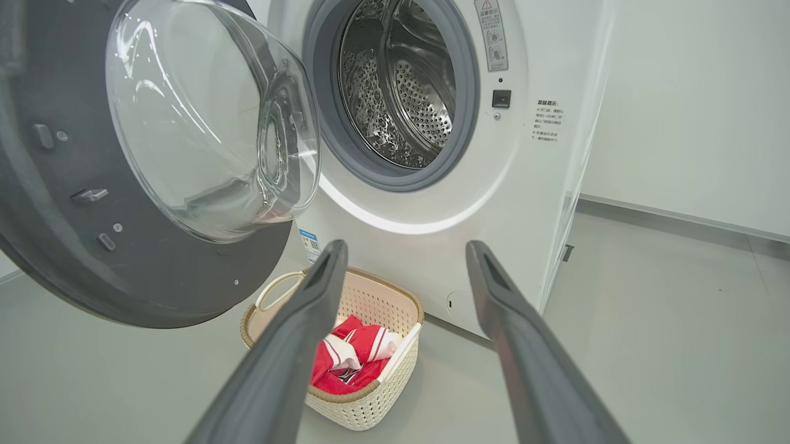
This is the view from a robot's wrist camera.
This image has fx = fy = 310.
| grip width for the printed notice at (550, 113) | 3.2 cm. |
